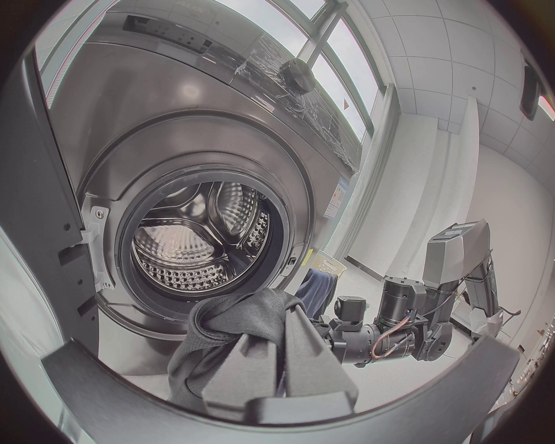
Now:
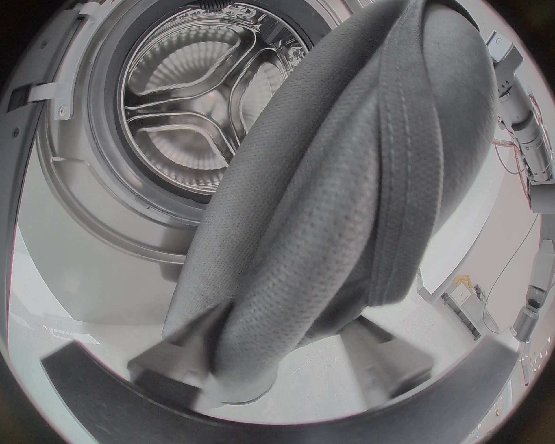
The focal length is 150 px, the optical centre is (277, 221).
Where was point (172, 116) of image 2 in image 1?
[165, 220]
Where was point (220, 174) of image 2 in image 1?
[206, 254]
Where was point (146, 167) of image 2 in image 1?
[161, 289]
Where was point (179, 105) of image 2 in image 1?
[167, 211]
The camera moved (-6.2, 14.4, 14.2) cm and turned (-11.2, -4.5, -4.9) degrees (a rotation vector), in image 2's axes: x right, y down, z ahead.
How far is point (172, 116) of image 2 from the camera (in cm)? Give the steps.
Same point in image 1: (165, 220)
Lens distortion: too large to triangulate
Depth ~ 27.6 cm
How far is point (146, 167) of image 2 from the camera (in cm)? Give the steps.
Same point in image 1: (161, 289)
Lens distortion: too large to triangulate
Depth ~ 15.3 cm
